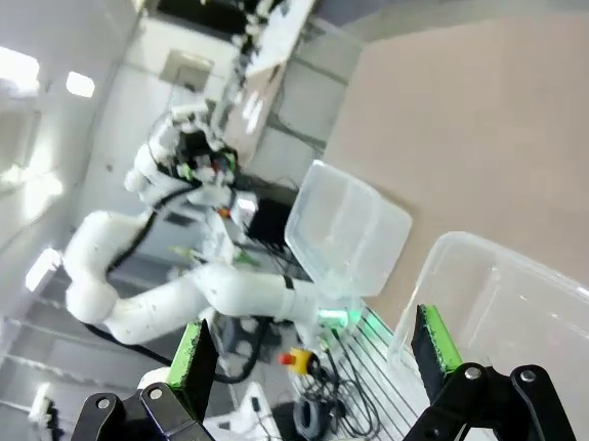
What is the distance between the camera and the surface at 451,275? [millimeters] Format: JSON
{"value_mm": 525}

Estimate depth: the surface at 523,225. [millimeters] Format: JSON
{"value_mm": 424}

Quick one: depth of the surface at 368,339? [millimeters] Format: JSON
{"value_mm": 884}

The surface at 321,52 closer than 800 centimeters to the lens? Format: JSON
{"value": true}

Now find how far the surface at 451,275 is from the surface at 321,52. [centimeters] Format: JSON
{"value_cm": 305.5}

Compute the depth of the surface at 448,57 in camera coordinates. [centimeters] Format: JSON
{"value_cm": 64.9}

